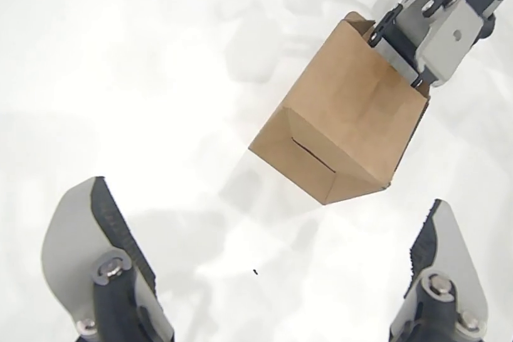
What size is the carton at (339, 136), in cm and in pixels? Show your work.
Real span ≈ 11.0 cm
Edges: (301, 189), (391, 66)
Span in the image = √((391 - 301)² + (189 - 66)²) = 152 px
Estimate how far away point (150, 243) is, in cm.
19.9
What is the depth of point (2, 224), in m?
0.17
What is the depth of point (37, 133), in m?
0.19
